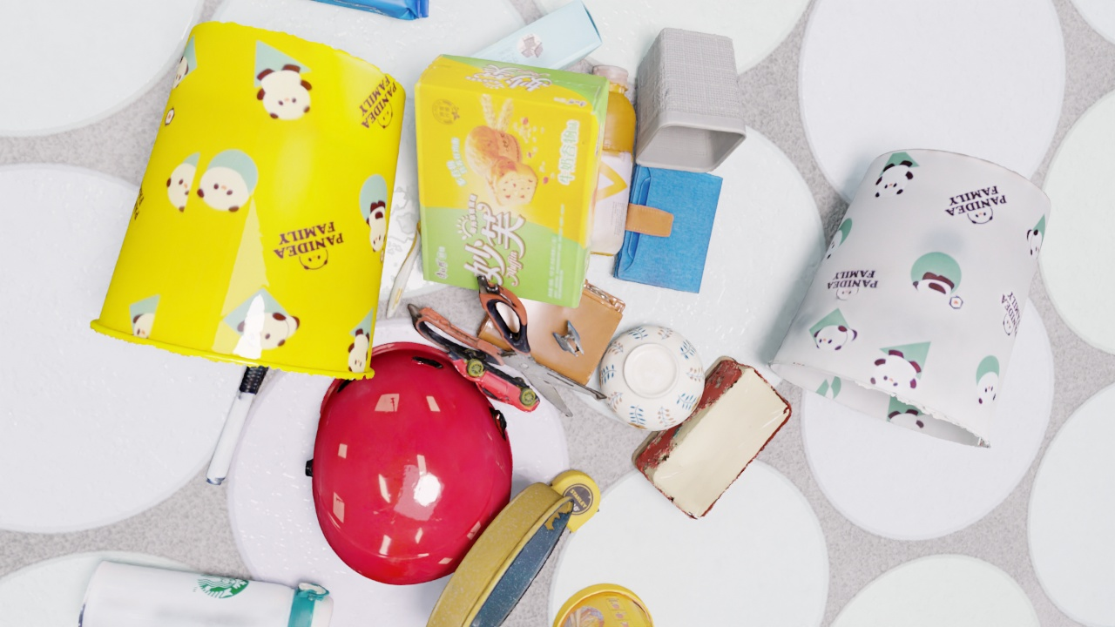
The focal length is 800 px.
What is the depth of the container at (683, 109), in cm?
80.8
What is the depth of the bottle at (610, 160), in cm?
81.8
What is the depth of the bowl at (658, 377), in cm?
83.9
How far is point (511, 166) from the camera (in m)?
0.695
